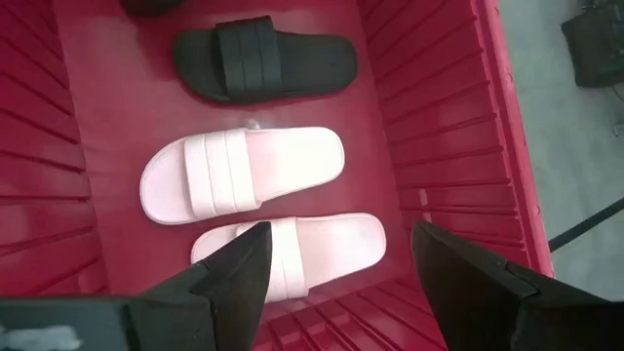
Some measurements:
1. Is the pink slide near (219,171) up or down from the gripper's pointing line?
down
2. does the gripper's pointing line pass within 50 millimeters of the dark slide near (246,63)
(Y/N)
N
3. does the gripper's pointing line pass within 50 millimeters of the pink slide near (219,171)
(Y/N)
N
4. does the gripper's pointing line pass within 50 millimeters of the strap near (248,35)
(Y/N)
N
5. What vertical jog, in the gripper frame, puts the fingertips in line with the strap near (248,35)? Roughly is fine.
up 81 millimeters
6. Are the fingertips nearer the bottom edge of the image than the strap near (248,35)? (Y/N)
Y
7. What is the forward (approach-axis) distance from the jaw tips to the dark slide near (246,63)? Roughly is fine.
309 millimeters
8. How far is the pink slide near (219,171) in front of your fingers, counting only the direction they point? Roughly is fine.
237 millimeters
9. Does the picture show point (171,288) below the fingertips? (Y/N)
Y
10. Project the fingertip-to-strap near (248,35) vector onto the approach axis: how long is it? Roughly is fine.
324 millimeters
